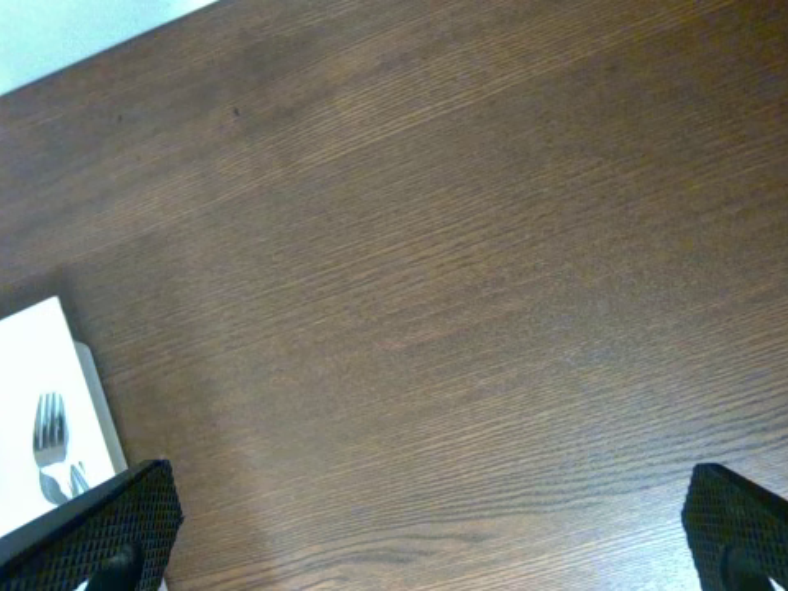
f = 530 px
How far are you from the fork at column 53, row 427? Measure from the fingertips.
Around 37.2 centimetres
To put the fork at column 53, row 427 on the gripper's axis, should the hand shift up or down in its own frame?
Down
